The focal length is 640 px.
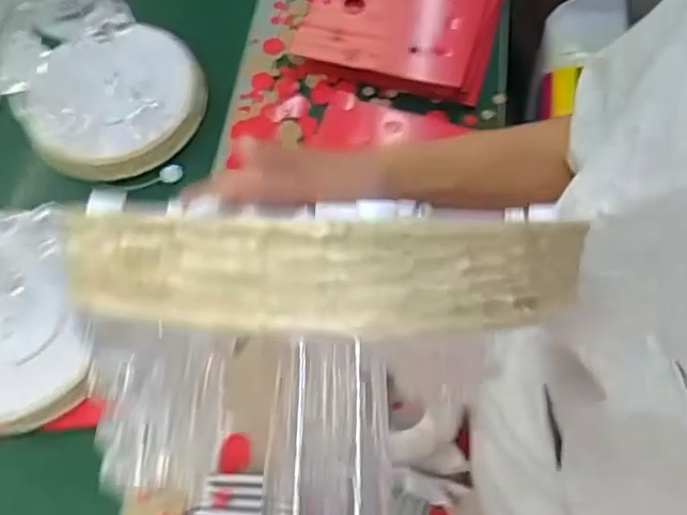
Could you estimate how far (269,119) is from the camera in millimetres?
777

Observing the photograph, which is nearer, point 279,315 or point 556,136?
point 279,315

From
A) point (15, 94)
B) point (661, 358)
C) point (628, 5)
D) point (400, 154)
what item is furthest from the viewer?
point (628, 5)

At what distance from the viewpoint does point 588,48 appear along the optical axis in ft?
2.760

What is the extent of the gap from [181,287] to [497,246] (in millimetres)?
95

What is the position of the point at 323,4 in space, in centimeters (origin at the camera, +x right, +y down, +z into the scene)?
(-2.8, -34.0, 83.2)

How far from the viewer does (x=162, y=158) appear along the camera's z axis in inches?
30.82

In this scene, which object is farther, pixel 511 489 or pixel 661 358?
pixel 511 489

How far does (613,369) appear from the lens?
0.308 meters

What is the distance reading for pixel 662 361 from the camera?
27.5cm

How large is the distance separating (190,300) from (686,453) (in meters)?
0.215

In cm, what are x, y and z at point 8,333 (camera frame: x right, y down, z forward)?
(-33.1, 7.2, 66.1)

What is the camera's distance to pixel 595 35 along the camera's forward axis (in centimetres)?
83.7

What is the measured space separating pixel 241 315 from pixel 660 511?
9.13 inches

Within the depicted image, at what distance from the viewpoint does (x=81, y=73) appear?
0.761 metres

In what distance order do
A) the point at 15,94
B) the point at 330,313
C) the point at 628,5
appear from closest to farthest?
the point at 330,313, the point at 15,94, the point at 628,5

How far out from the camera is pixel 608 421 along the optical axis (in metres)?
0.322

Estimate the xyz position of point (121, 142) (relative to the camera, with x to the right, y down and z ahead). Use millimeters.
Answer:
(-263, -138, 760)

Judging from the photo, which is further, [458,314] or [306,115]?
[306,115]

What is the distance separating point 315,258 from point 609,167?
0.212m

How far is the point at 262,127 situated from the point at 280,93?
7.3 cm

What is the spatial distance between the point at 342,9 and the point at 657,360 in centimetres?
67.7

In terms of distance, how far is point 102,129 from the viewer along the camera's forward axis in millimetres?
748
